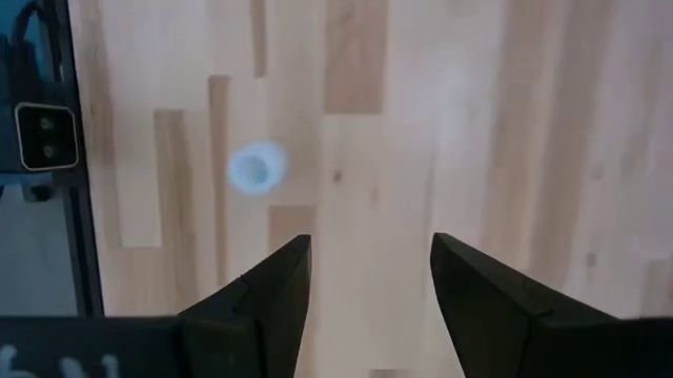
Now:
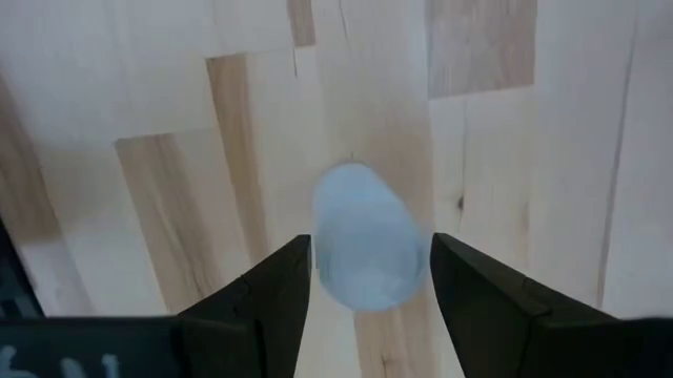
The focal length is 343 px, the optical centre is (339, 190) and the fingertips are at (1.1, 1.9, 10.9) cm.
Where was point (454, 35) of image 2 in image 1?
[339, 81]
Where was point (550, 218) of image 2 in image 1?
[391, 197]
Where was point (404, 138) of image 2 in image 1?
[308, 133]
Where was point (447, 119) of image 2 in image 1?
[333, 128]
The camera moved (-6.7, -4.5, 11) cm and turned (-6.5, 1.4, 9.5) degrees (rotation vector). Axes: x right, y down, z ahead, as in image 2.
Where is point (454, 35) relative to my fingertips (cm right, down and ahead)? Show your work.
Match in image 1: (339, 81)
Lens distortion: small
Corrected for the turn = (339, 81) rotated by (6.5, -1.4, -9.5) degrees = (308, 39)
Parallax in x = 308 − 454 = -146 px
Pixels from centre = 308 − 339 = -31 px
Depth = (focal length × move right − pixels from centre × move ahead) ÷ parallax = (343 × (-6.7) − (-31) × 11) ÷ (-146) = (-2298.1 − (-341)) ÷ (-146) = -1957.1 ÷ (-146) = 13.4 cm
Right of the camera = (x − centre x) × depth ÷ focal length = (454 − 339) × 13.4 ÷ 343 = 4.5 cm
Down from the camera = (y − centre y) × depth ÷ focal length = (35 − 190) × 13.4 ÷ 343 = -6.1 cm
Offset = (right, down, depth) − fingertips = (4.5, -6.1, 13.4) − (1.1, 1.9, 10.9) = (3.4, -8.0, 2.5) cm
Would closing now pinch that exact spot? no
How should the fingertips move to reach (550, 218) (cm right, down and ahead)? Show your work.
Match in image 1: (391, 197)
Lens distortion: small
Corrected for the turn = (391, 197) rotated by (6.5, -1.4, -9.5) degrees = (380, 150)
Parallax in x = 380 − 550 = -170 px
Pixels from centre = 380 − 339 = 41 px
Depth = (focal length × move right − pixels from centre × move ahead) ÷ parallax = (343 × (-6.7) − 41 × 11) ÷ (-170) = (-2298.1 − 451) ÷ (-170) = -2749.1 ÷ (-170) = 16.2 cm
Right of the camera ≈ 10.1 cm
Down from the camera ≈ 1.4 cm
Offset = (right, down, depth) − fingertips = (10.1, 1.4, 16.2) − (1.1, 1.9, 10.9) = (9.0, -0.5, 5.3) cm
Would closing now pinch that exact spot? no
